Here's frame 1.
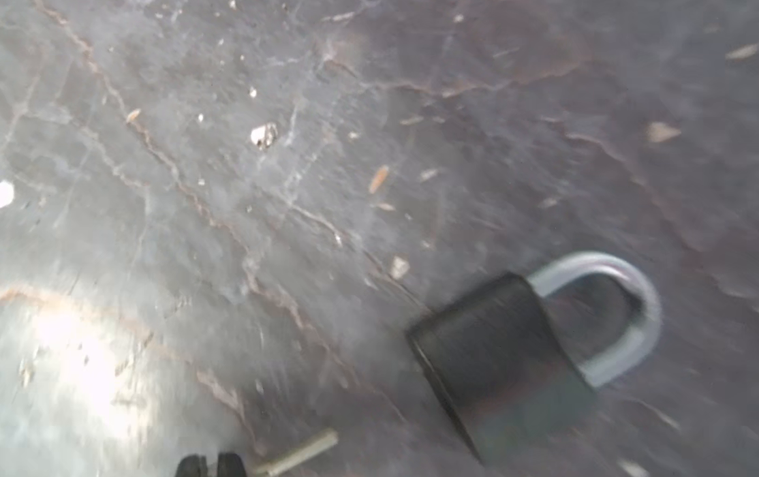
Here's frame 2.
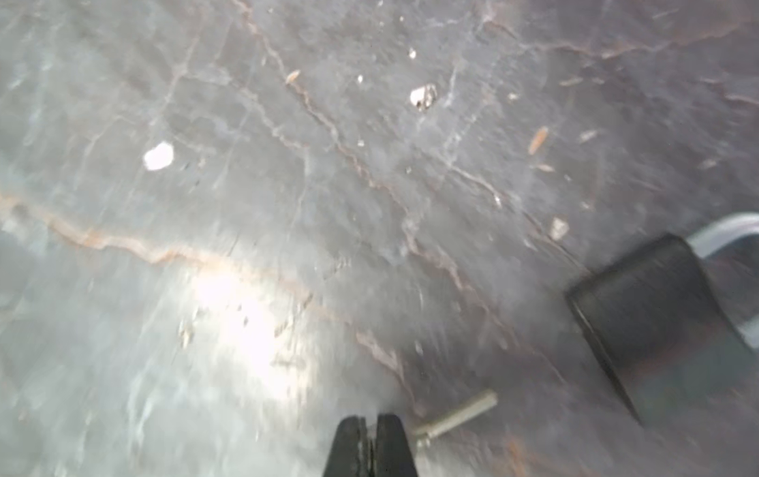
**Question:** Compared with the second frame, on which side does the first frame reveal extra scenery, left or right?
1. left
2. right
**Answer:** 2. right

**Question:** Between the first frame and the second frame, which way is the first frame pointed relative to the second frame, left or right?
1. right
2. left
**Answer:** 1. right

